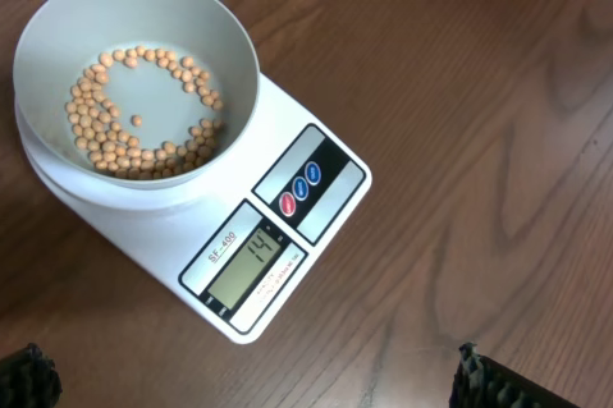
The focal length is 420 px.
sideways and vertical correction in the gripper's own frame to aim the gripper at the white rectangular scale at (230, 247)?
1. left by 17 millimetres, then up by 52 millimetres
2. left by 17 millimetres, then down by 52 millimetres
2

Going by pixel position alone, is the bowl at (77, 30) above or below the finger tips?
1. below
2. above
2

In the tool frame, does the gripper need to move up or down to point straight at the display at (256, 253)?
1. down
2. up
1

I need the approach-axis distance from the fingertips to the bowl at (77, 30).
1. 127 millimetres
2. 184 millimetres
2

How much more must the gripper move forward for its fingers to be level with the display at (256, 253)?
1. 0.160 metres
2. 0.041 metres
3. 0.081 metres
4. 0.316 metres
1

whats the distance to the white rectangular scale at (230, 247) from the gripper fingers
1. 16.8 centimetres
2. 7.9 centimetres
1

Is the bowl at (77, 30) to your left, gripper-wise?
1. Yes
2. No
1

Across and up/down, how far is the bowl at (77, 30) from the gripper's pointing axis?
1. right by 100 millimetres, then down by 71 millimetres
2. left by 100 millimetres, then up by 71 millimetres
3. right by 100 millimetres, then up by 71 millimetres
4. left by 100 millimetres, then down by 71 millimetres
2

